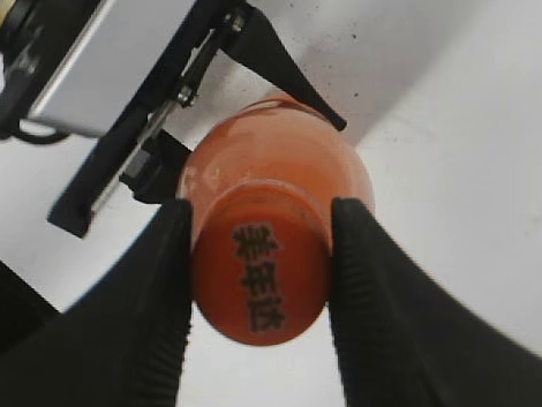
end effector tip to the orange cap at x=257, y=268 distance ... 0.01 meters
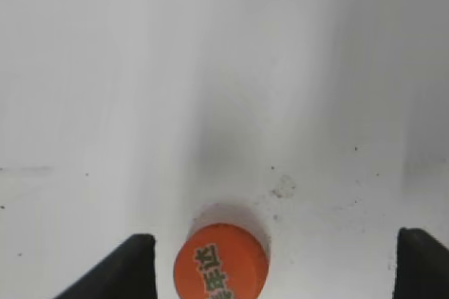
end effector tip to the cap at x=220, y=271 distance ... 0.04 meters
